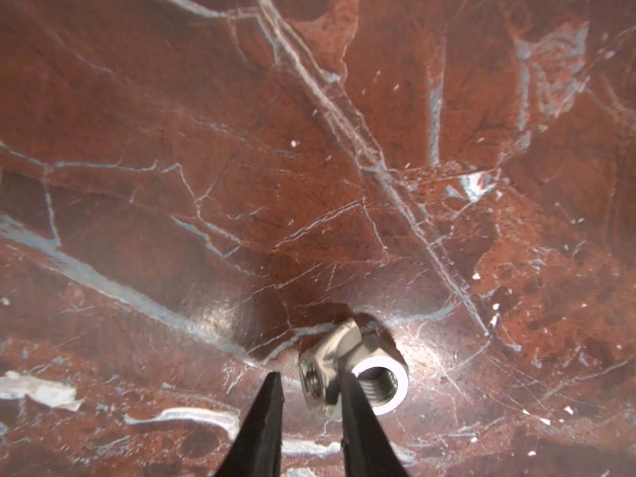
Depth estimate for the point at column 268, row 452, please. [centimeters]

7cm.

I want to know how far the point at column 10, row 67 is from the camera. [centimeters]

8cm.

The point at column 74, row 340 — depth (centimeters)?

10cm.

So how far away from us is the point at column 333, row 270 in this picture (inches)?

4in.

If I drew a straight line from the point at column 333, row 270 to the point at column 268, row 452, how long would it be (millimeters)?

55mm.

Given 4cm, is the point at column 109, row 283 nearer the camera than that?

No.

